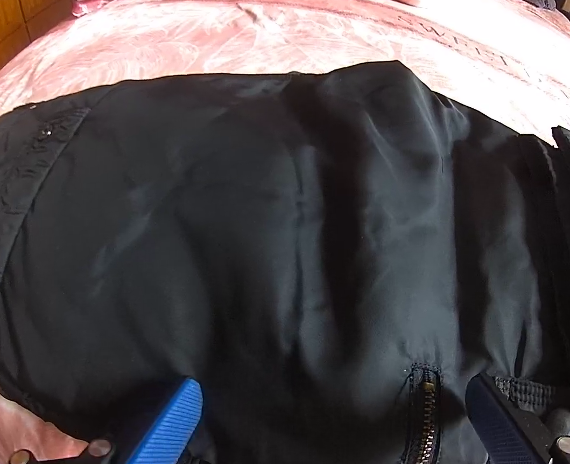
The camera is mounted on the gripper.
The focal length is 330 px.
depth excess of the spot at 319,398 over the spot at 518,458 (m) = 0.05
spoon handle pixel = no spoon handle in this image
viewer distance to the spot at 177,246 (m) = 0.14
